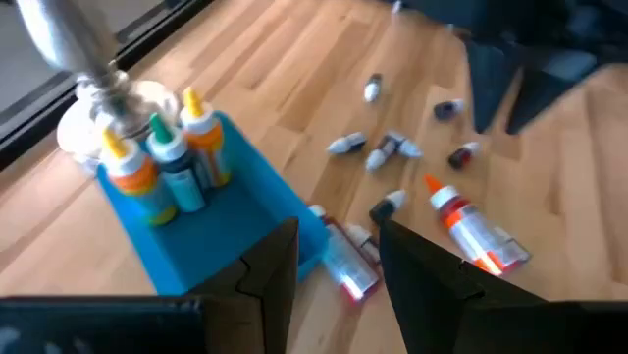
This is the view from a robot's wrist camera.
If I'm looking through this camera, how far away is the surface at [549, 22]?
1) 0.20 m 2) 0.34 m 3) 0.12 m
1)
If I'm looking through this camera, how far away is the surface at [376, 227]?
1) 0.19 m 2) 0.33 m
2)
If I'm looking through this camera, how far away is the surface at [300, 45]?
1) 0.36 m 2) 0.52 m
2)
If I'm looking through this camera, how far away is the surface at [139, 79]?
1) 0.28 m 2) 0.71 m 3) 0.44 m
3)
If I'm looking through this camera, how far away is the surface at [609, 88]?
1) 0.88 m 2) 0.51 m
2)
If I'm looking through this camera, how far away is the surface at [313, 99]?
1) 0.14 m 2) 0.44 m 3) 0.25 m
2)
